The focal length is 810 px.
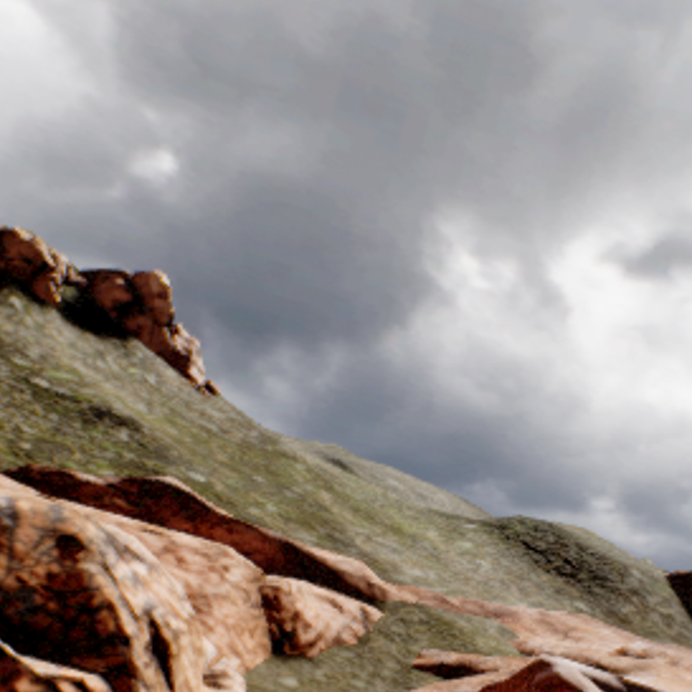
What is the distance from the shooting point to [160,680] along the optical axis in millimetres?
20033

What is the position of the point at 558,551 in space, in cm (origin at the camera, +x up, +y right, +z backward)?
(-1649, 1704, -6163)

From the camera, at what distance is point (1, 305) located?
65.5 meters

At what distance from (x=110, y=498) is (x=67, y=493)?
1.88 metres

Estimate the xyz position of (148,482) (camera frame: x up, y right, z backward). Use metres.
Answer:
(-6.56, -8.78, -38.27)

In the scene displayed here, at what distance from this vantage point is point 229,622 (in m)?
28.0

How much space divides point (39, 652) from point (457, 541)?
44312mm

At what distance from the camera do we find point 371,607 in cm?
3644

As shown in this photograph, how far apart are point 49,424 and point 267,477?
1387cm

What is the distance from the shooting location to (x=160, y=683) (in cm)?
1999

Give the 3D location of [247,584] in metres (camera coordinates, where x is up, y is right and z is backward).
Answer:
(-9.11, -3.69, -30.36)

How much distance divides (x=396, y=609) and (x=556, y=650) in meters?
8.02

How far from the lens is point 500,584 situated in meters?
51.4

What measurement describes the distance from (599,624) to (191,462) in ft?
88.3

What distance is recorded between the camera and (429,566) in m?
48.1

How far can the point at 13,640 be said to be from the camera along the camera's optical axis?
1773 centimetres

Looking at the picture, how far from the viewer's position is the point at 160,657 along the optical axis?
2036 cm
